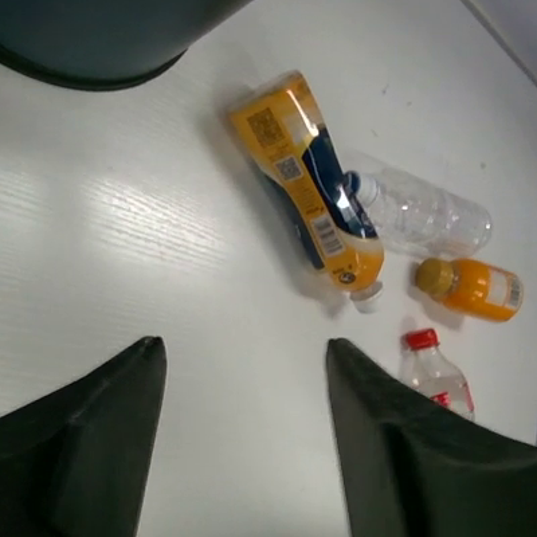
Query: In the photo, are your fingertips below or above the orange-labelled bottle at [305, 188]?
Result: below
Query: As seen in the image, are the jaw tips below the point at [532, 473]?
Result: no
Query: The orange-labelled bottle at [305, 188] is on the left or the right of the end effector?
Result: right
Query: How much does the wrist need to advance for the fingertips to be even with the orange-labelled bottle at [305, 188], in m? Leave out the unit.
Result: 0.234
